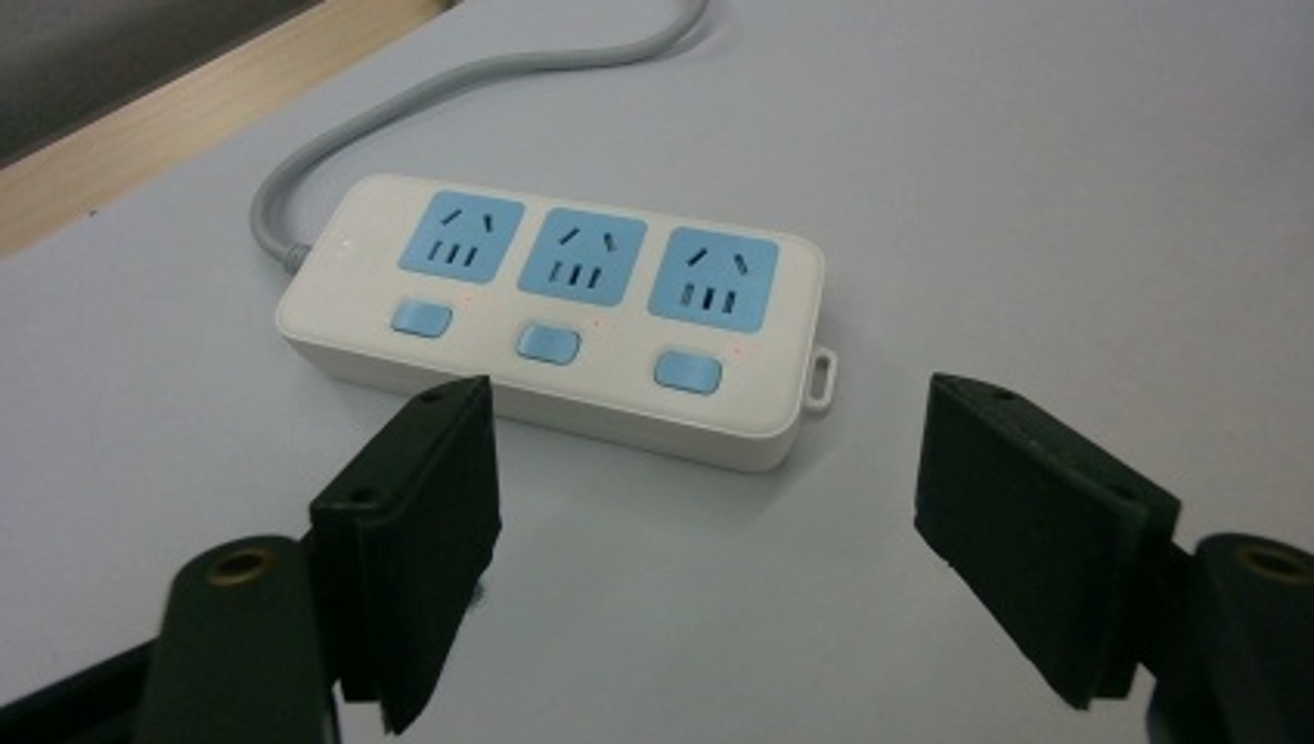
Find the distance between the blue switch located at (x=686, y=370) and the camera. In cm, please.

Around 19.0 centimetres

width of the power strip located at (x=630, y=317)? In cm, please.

Around 7.1 centimetres

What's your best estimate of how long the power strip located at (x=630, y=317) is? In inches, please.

Around 7.0 inches

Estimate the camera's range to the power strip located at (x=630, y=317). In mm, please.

Around 200 millimetres

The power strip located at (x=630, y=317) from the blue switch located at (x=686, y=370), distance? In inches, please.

Around 1.0 inches

